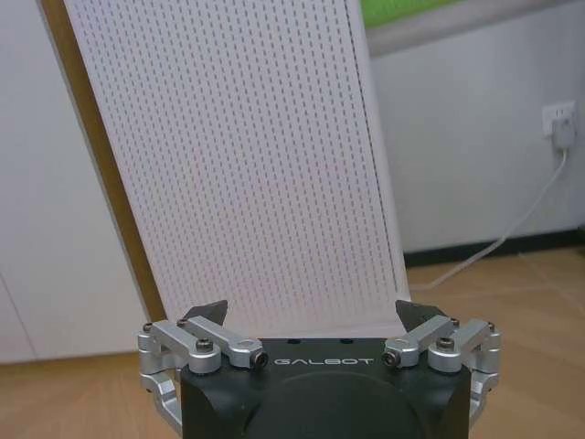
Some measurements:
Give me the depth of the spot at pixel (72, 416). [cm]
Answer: About 83.8 cm.
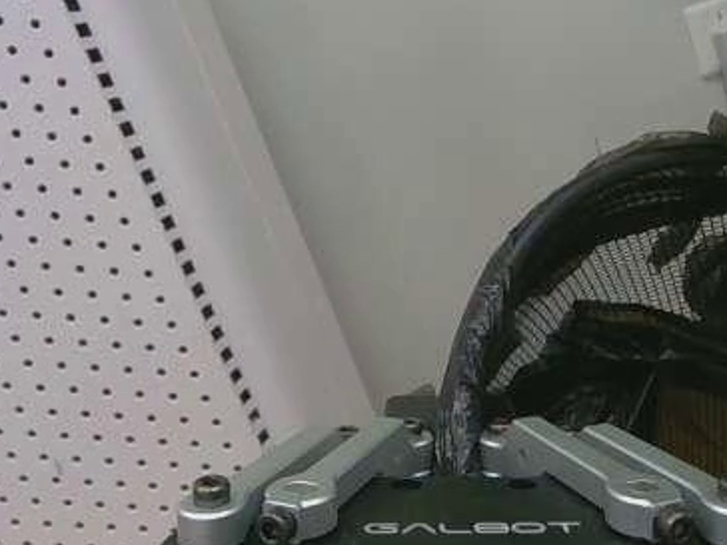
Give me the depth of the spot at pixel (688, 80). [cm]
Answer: About 90.6 cm.
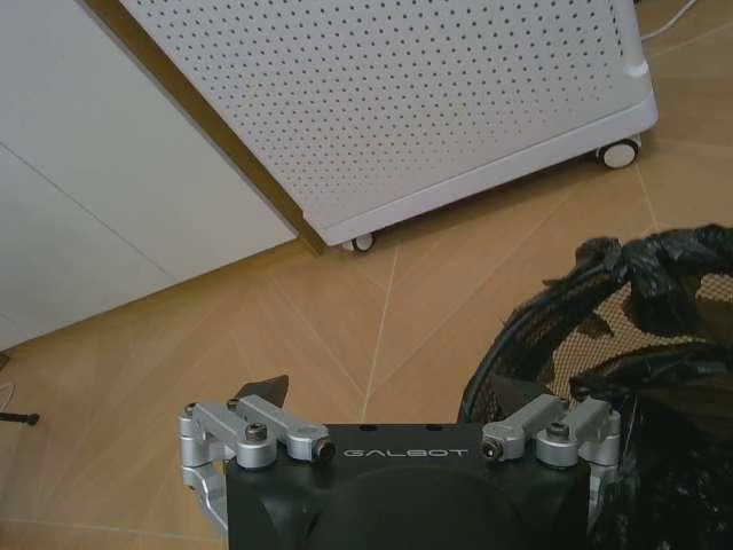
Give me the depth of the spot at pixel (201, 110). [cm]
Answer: About 75.1 cm.
